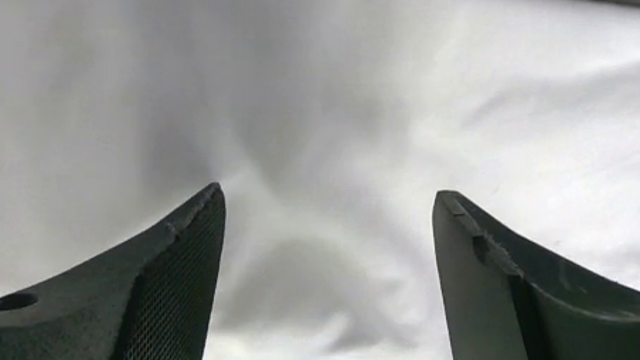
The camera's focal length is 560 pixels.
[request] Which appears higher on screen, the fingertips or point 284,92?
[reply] Point 284,92 is higher in the frame.
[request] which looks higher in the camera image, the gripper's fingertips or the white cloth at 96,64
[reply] The white cloth at 96,64 is higher in the camera image.
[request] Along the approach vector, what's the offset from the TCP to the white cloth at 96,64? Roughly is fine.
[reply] Looks like 18 millimeters.
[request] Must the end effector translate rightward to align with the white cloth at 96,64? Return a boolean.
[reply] False
